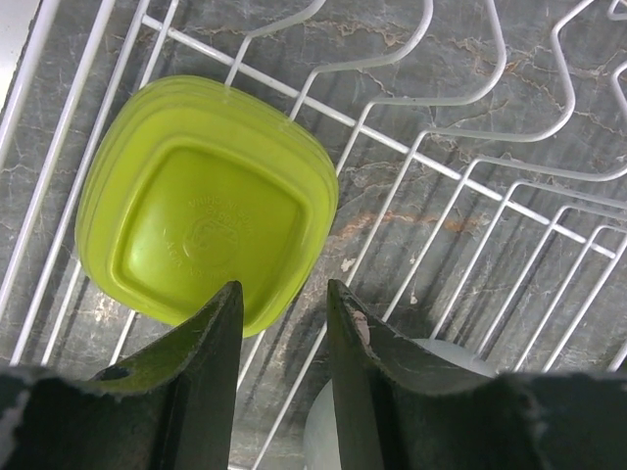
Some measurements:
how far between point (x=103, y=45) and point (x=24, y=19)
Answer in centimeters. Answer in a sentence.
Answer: In the real scene, point (x=103, y=45) and point (x=24, y=19) are separated by 3.3 centimeters, point to point.
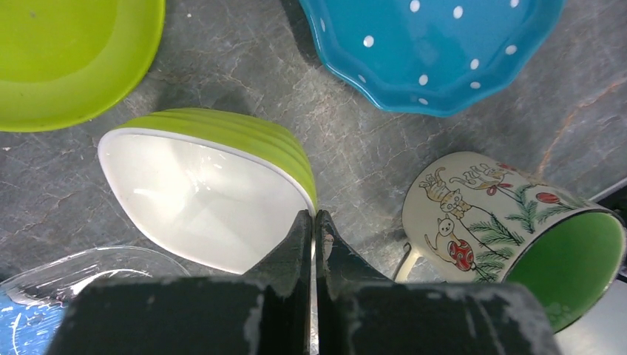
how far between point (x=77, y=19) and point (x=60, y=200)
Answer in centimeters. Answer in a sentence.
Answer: In the real scene, point (x=77, y=19) and point (x=60, y=200) are separated by 11.1 centimeters, point to point.
